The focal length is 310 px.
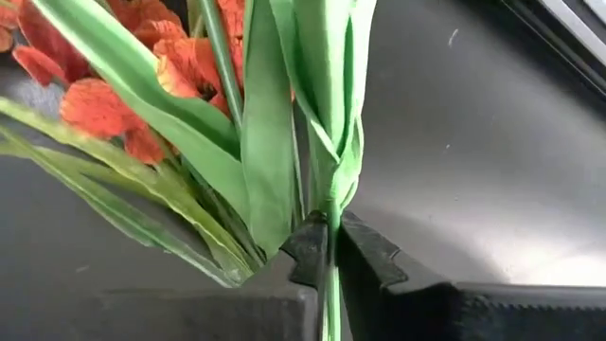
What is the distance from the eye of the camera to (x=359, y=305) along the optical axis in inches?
2.89

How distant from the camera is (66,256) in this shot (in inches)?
4.62

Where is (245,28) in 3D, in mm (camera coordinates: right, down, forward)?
(-19, -46, 97)

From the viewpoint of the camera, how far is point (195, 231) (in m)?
0.124

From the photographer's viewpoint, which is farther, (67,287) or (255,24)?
(67,287)

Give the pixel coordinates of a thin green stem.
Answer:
[329,283]

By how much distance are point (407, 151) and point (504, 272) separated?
11.8cm

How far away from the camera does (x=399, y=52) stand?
138mm

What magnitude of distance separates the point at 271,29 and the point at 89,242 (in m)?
0.105

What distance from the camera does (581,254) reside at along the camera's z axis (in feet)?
0.719

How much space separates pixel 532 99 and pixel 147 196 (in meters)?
0.202

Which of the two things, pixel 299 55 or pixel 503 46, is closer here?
pixel 299 55

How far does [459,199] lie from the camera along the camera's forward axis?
0.171 metres

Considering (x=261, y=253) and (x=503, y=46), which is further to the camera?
(x=503, y=46)

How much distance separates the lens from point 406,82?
143 millimetres

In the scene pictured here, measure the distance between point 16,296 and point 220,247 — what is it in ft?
0.254

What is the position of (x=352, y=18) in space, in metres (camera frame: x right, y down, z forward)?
(0.015, -0.048, 0.095)

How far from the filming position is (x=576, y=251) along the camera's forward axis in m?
0.216
